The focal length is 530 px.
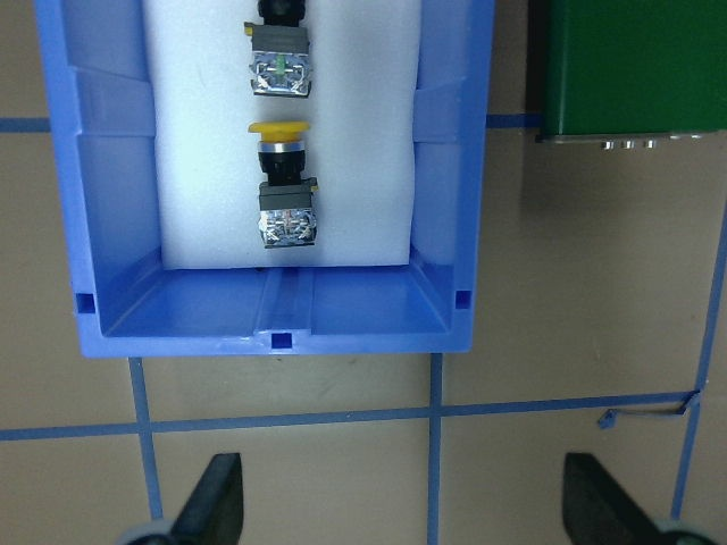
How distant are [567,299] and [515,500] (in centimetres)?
19.9

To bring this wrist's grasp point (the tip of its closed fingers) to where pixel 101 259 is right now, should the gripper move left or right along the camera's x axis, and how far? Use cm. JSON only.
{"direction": "left", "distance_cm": 15.6}

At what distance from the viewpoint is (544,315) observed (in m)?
0.44

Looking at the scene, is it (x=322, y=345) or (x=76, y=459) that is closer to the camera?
(x=322, y=345)

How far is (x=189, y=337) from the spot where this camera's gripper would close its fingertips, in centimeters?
17.1

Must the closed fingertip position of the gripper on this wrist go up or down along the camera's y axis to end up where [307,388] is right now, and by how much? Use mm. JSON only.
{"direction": "down", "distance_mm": 40}

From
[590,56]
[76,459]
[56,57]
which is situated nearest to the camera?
[56,57]

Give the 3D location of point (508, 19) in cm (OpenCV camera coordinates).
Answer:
(9.7, -17.6, 36.6)

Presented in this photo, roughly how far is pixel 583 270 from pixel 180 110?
0.33 m

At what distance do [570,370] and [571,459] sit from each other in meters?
0.34

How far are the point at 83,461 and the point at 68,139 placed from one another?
29.7 centimetres

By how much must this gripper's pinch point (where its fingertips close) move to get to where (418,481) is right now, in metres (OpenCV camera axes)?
(0.033, 0.132, 0.315)

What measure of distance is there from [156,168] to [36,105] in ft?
0.30

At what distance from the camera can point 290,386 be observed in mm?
437

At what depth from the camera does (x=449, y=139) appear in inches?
11.35

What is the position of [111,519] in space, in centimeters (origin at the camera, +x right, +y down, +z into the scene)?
(-22.2, 21.4, 45.2)

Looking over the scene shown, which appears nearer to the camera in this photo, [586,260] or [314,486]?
[586,260]

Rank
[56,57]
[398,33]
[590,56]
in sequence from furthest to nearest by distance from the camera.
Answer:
[398,33]
[590,56]
[56,57]

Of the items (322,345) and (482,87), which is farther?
(322,345)

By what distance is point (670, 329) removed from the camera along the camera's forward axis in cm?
45.9

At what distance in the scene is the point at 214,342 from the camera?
0.29 m

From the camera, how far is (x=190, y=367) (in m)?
0.42

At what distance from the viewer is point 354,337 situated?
0.29 meters

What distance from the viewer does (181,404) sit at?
43.1 centimetres

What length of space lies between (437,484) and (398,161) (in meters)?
0.29

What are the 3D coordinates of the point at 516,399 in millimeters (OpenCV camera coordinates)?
(130, 112, 462)

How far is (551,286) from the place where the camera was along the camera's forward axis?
437 mm
